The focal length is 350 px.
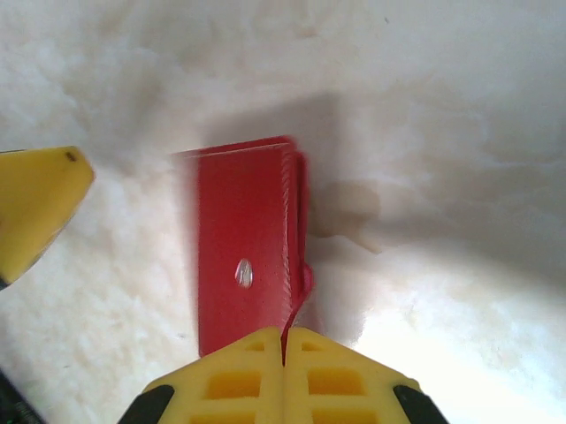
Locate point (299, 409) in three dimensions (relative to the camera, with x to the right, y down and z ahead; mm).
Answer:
(3, 32, 57)

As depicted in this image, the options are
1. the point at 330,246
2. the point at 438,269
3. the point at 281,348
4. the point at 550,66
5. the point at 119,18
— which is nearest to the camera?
the point at 281,348

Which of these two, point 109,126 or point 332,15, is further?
point 109,126

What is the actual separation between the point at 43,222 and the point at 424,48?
0.162 metres

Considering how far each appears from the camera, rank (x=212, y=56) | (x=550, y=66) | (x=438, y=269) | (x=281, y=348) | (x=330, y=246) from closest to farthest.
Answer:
(x=281, y=348) → (x=550, y=66) → (x=438, y=269) → (x=330, y=246) → (x=212, y=56)

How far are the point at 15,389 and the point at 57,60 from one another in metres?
0.337

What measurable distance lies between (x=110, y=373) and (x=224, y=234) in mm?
185

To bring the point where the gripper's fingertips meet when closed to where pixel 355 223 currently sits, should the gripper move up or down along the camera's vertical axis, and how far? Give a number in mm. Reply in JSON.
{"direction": "up", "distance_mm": 32}

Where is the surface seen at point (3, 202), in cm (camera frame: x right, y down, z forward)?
(-10.9, -0.5, 13.4)

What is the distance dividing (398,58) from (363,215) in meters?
0.061

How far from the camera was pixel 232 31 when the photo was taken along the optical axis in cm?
16.9

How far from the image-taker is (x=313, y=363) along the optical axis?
0.236ft

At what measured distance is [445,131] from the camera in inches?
4.83

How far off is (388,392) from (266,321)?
80mm

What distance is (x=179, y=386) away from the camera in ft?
0.211

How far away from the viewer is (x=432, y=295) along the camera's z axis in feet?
0.427

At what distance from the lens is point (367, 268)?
143 millimetres

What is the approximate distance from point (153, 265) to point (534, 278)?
0.643 ft

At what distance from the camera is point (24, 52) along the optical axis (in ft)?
0.946

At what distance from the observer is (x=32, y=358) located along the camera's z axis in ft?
1.098

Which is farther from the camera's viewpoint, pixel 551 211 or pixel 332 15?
pixel 332 15

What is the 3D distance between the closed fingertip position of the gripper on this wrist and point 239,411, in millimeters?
36

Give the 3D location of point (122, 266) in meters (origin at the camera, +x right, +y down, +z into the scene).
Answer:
(-0.110, 0.035, 0.238)

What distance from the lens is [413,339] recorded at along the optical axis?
13.5cm

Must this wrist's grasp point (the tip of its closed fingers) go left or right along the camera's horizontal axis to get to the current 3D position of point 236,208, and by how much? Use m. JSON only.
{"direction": "left", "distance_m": 0.020}

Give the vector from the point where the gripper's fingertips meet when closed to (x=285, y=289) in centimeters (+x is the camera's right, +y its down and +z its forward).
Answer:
(0.0, -0.8, 3.6)
